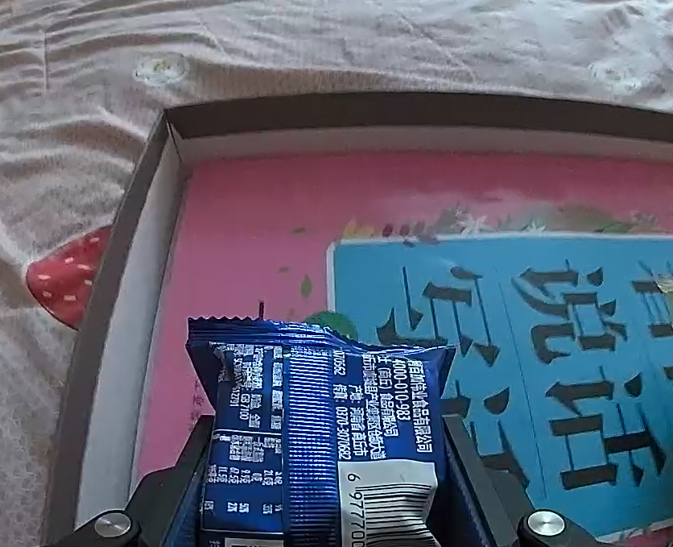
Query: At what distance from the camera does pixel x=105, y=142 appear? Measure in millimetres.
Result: 221
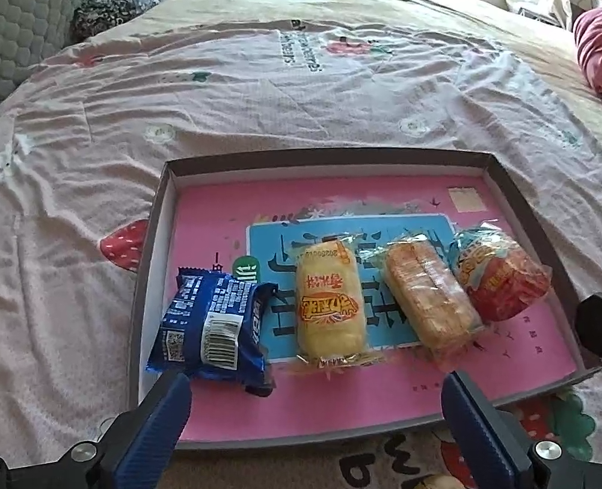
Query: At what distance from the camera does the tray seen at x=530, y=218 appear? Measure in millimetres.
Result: 273
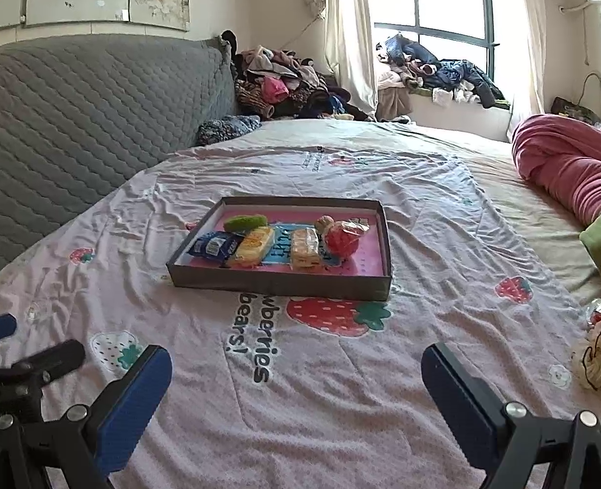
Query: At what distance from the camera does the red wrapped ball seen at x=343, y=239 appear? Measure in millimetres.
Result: 379
